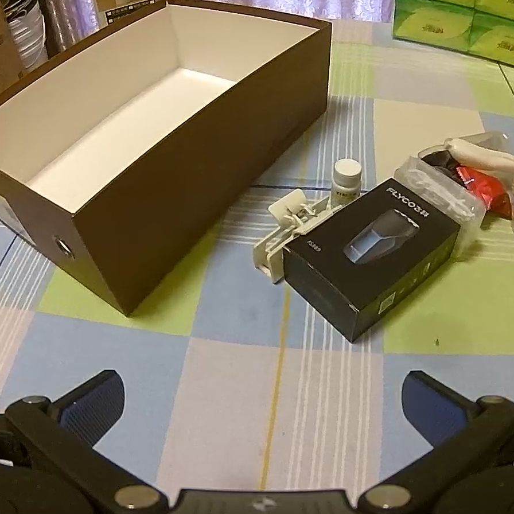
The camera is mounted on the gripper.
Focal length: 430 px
Estimate, in the real 3D scene, the distance from the black shaver box at x=363, y=260 to the small white bottle at x=347, y=172. (in millimetres) No need to be exact. Just the number.
100
Along the viewing direction, how far away is the small white bottle at x=347, y=172 (millimetres)? No need to be exact. Just the number.
367
In the real world, how wide is the black shaver box at x=363, y=260 (millimetres)? No need to be exact. Just the number.
85
